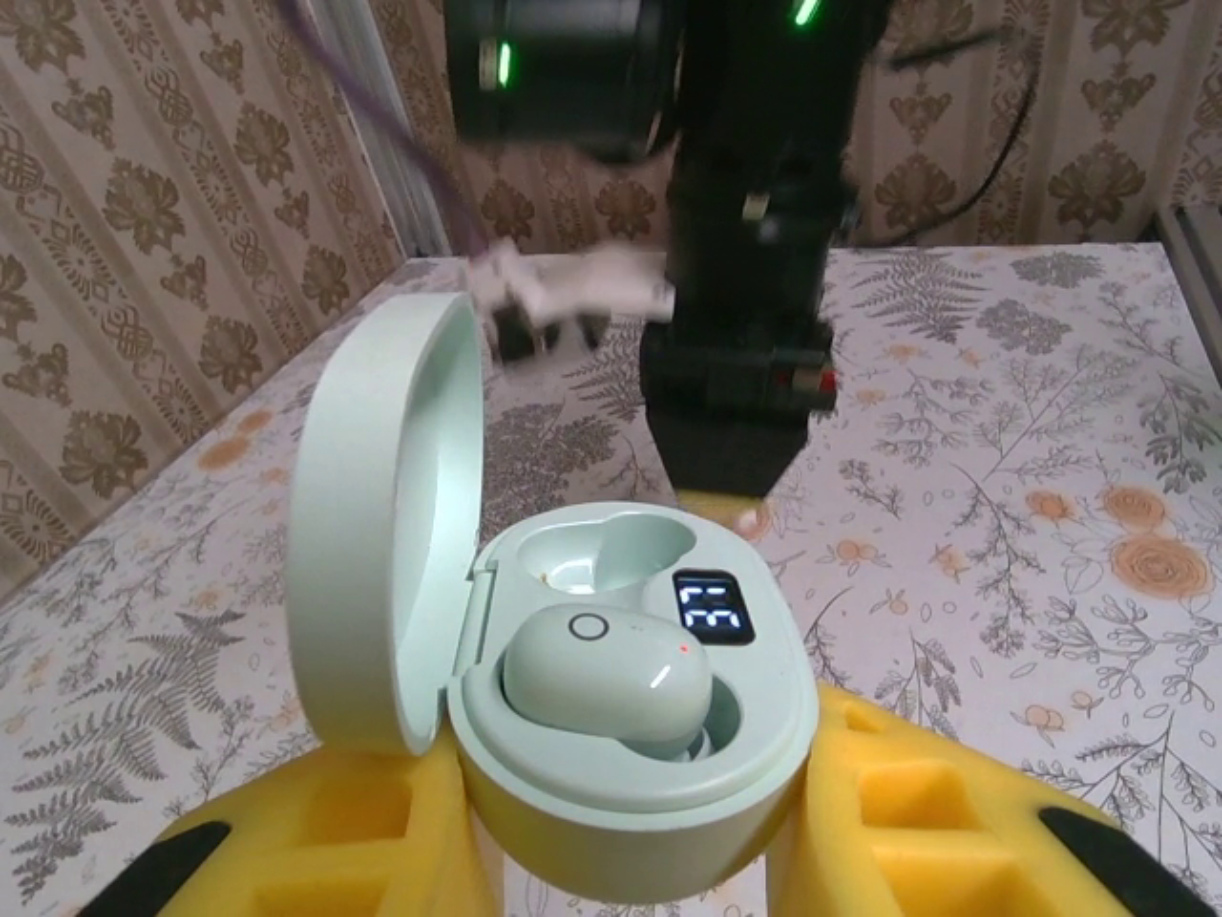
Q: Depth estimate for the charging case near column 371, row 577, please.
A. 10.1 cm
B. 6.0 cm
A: B
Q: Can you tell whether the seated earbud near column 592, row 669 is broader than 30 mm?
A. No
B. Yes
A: A
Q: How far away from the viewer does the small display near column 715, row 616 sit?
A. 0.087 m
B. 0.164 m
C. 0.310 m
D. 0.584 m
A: A
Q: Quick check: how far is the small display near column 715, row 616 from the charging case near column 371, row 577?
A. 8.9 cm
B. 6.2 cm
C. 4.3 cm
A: C
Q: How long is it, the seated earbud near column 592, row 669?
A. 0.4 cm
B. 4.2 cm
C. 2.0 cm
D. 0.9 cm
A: C
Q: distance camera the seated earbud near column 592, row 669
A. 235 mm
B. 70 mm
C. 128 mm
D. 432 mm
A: B
